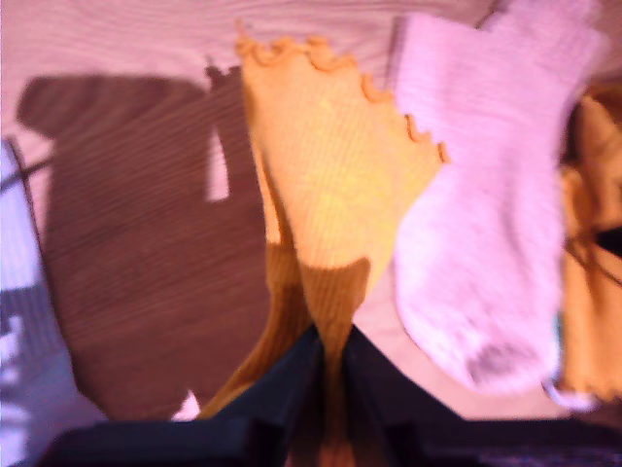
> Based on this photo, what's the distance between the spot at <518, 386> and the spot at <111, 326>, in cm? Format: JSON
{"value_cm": 22}
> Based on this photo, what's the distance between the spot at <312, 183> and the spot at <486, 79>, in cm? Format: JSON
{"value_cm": 20}
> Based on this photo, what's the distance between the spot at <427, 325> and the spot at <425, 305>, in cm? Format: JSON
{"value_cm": 1}
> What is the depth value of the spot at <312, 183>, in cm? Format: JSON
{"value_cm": 12}
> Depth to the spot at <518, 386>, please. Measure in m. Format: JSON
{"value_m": 0.25}
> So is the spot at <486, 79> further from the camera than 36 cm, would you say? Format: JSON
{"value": false}
